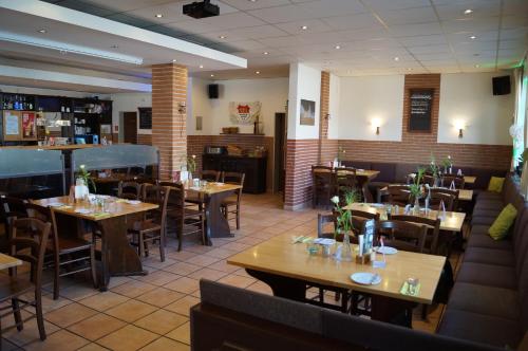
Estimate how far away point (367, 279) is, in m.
2.602
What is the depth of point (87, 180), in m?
5.102
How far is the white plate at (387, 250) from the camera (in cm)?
320.9
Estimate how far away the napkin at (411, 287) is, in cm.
243.9
